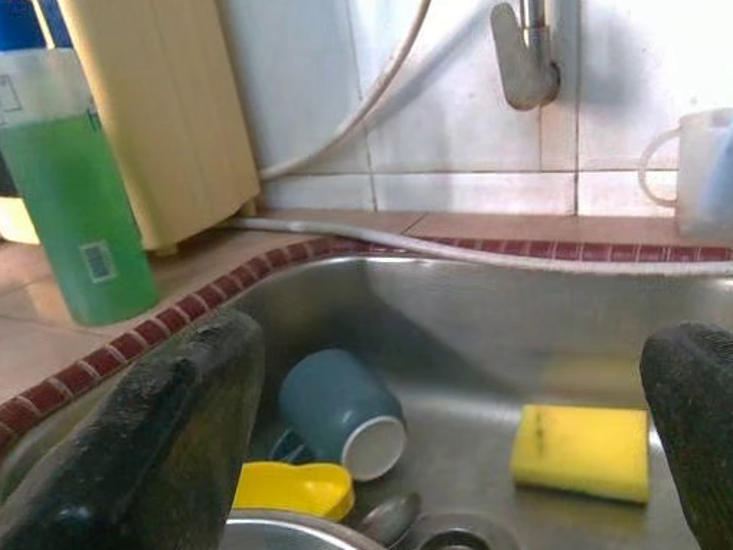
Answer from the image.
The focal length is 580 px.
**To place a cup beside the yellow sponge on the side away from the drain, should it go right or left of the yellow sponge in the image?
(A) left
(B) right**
(B) right

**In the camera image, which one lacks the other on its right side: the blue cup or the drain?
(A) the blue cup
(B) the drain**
(B) the drain

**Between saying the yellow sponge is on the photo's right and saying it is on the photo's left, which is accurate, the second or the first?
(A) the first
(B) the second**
(A) the first

